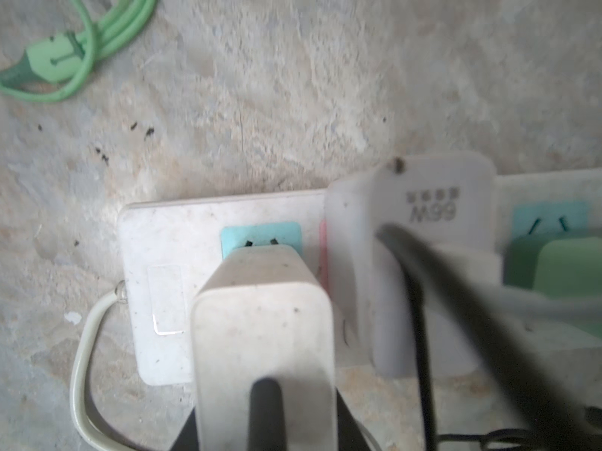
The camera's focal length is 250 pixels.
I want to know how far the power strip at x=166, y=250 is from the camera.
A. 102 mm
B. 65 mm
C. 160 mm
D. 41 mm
A
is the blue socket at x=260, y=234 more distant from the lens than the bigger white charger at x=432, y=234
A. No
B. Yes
B
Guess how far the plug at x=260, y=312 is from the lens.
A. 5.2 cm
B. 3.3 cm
A
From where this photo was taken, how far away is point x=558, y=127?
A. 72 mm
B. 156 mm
B
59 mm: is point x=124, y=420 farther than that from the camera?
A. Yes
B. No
A
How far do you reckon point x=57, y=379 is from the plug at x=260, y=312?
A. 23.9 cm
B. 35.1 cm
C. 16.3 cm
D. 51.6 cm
C
